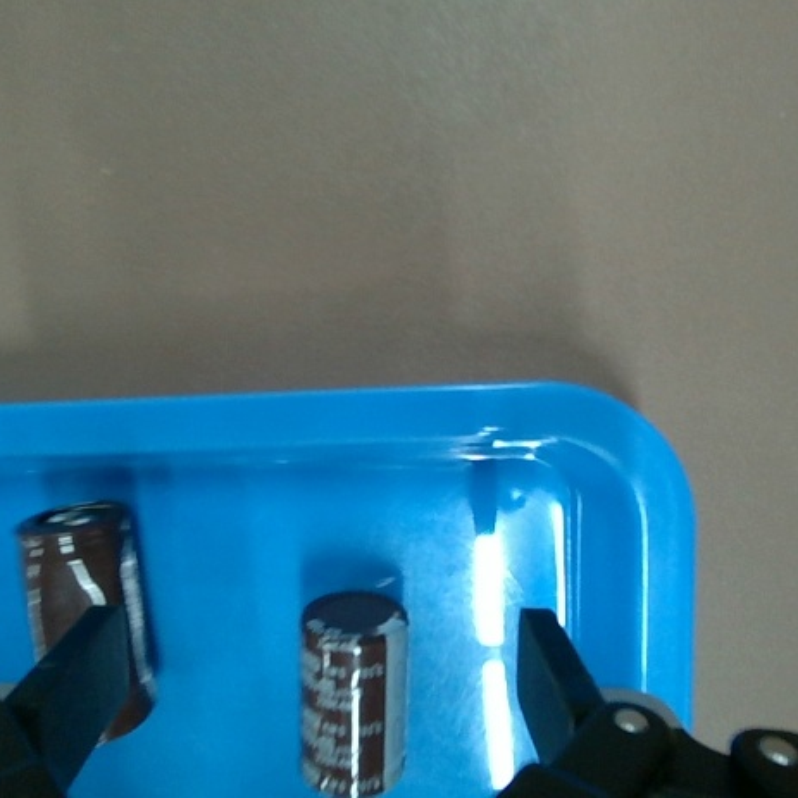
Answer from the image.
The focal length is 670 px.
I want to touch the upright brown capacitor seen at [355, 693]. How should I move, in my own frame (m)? 0.008 metres to the right, 0.016 metres down, 0.006 metres forward
